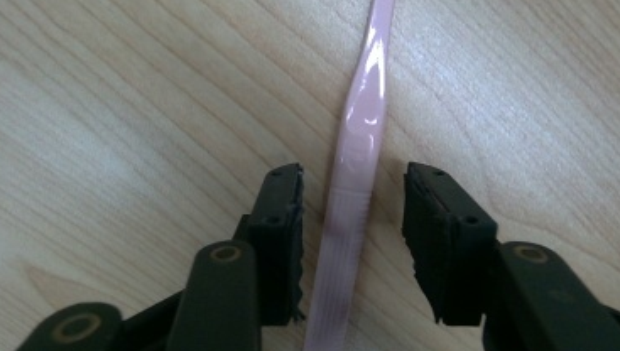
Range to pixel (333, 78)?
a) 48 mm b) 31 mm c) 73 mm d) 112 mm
d
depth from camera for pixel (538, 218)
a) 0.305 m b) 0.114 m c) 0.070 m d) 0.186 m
b
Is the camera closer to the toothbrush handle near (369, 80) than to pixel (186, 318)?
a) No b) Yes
a
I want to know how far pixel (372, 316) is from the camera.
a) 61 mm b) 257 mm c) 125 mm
c
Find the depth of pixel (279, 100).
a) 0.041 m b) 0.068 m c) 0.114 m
c
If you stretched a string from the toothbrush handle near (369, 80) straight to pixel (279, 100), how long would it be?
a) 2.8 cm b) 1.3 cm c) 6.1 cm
a
